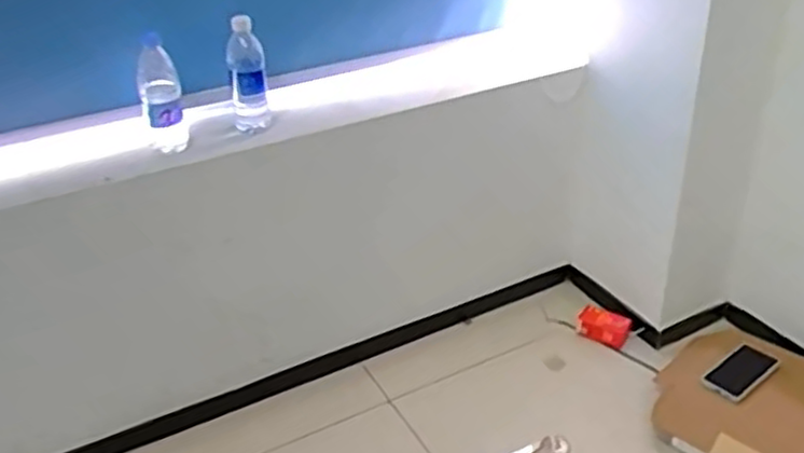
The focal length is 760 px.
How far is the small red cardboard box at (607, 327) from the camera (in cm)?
168.2
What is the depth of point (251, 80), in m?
1.265
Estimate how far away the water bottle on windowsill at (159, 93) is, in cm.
123.4
